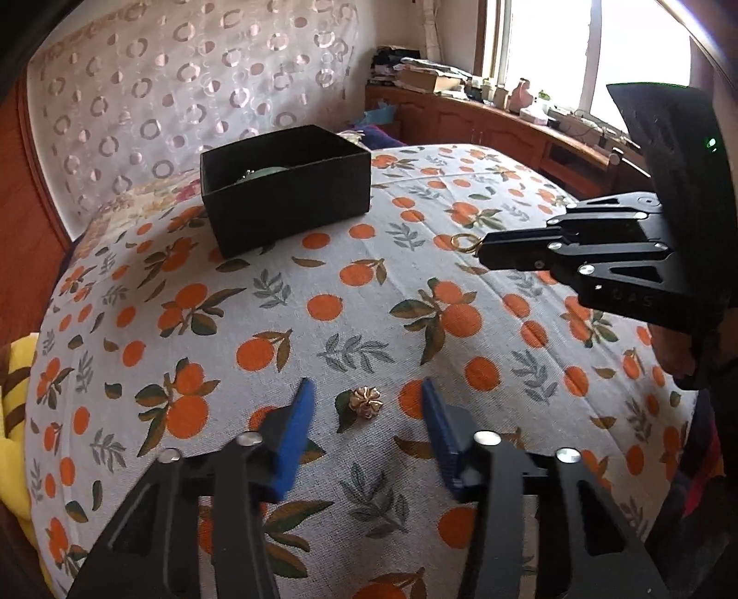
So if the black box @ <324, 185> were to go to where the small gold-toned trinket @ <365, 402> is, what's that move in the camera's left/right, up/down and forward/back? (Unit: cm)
3.1 to the right / 13.4 down / 6.5 back

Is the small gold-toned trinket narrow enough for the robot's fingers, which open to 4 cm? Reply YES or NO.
YES.

